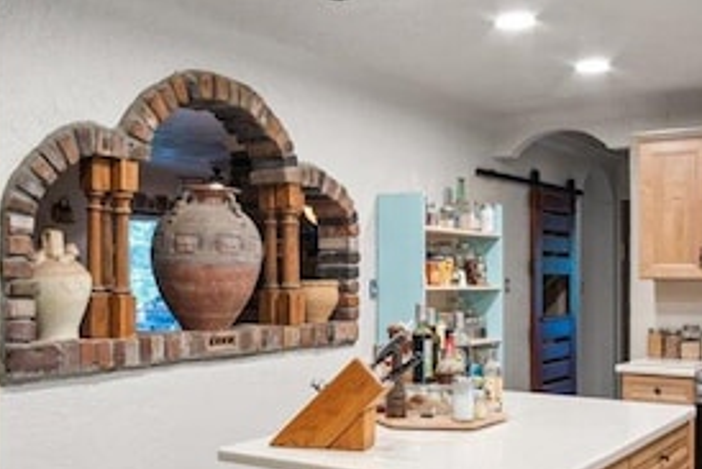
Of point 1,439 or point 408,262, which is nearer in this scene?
point 1,439

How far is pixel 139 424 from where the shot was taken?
11.1ft

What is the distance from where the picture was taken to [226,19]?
149 inches

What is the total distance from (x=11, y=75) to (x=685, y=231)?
361 centimetres

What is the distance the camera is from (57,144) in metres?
3.09

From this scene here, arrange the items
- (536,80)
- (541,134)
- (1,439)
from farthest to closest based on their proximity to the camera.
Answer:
1. (541,134)
2. (536,80)
3. (1,439)

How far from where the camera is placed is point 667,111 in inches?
213

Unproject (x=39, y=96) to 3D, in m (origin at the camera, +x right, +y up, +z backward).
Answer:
(-1.03, 0.45, -3.07)

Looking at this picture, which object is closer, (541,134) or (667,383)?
(667,383)

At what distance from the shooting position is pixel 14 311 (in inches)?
115

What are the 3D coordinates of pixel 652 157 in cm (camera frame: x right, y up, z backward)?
(168, 42, -514)

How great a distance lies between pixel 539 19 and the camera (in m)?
3.82

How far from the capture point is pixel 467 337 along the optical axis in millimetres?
5348

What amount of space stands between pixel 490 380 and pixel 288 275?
56.5 inches

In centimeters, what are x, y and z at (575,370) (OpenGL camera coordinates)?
(191, -116, -770)

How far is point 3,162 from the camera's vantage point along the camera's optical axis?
2.95 m

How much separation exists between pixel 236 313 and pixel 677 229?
103 inches

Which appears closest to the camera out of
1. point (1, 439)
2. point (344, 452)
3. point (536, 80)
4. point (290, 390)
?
point (344, 452)

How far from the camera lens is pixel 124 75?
3.39m

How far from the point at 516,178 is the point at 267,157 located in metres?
2.78

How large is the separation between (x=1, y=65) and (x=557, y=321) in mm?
5208

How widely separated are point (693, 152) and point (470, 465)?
3344 millimetres

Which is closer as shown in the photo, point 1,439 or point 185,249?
point 1,439
